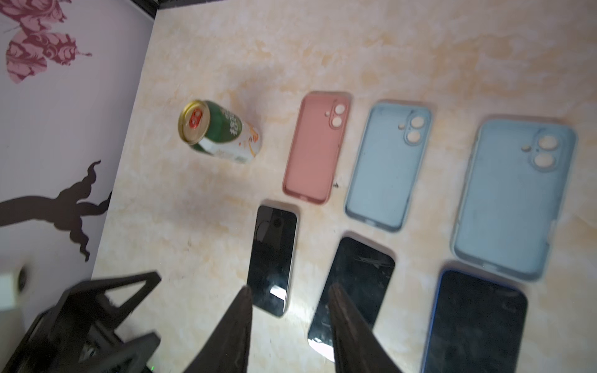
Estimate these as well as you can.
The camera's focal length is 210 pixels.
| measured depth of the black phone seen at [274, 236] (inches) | 12.6 |
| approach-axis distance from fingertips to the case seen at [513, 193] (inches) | 5.1 |
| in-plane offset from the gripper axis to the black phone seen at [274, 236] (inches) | left: 1.1, down: 5.0 |
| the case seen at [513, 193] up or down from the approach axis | down |
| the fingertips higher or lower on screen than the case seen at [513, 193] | lower |
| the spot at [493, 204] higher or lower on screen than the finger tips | higher |
